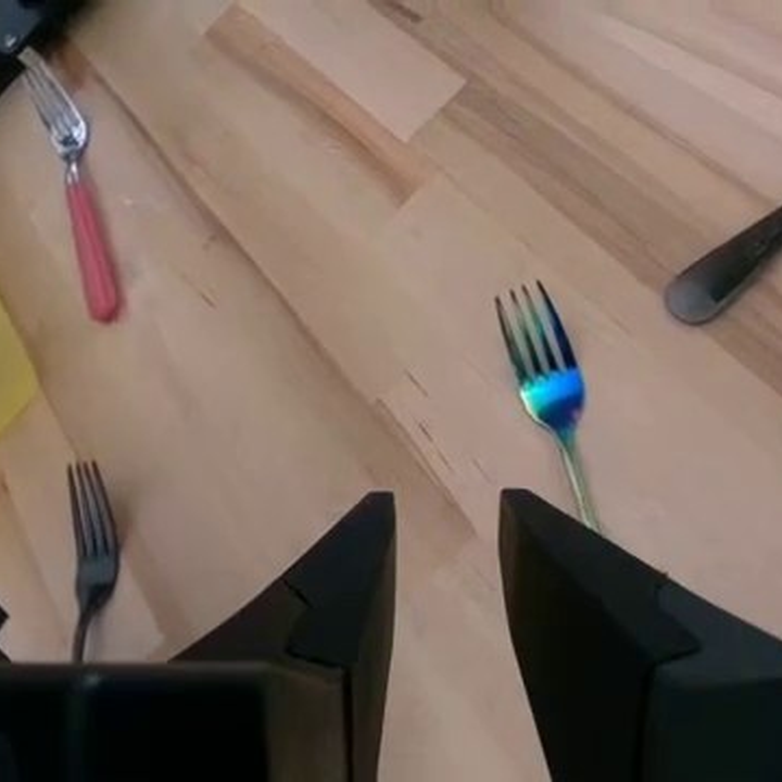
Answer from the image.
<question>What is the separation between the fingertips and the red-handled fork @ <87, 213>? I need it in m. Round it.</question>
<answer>0.38 m</answer>
